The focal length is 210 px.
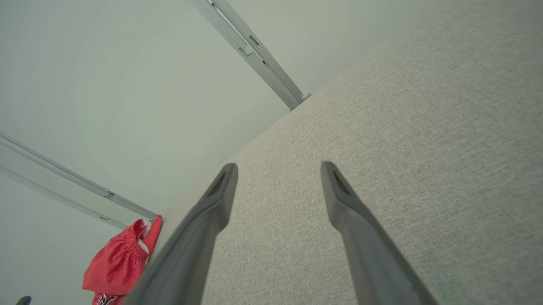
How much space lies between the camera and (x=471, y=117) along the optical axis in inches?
6.97

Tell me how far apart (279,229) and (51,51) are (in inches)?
37.85

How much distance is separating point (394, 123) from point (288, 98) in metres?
0.564

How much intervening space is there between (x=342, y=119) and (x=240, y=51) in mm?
501

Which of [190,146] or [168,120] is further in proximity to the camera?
[190,146]

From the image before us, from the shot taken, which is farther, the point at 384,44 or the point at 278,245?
the point at 384,44

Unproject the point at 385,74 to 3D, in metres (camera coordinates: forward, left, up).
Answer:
(0.295, -0.162, 0.110)

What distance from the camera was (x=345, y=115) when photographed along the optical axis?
295mm

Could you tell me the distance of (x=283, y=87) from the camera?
0.741 meters

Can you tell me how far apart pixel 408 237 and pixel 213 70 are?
0.710 metres

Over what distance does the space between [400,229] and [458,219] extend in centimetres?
3.9

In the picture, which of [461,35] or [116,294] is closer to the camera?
[461,35]

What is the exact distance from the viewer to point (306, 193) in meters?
0.256

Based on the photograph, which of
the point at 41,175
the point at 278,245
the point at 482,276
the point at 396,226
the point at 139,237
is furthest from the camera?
the point at 41,175

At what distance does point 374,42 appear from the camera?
64.3 centimetres

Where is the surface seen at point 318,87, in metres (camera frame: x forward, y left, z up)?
(0.742, -0.166, 0.228)

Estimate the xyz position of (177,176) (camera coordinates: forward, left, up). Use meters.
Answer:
(1.012, 0.454, -0.121)

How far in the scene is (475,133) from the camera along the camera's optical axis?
167 mm

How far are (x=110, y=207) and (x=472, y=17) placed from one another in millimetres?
1404

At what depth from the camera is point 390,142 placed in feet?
0.716

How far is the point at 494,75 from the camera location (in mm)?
184

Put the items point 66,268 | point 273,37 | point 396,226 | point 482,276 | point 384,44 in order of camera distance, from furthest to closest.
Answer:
point 66,268, point 273,37, point 384,44, point 396,226, point 482,276

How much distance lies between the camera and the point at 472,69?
0.203 meters
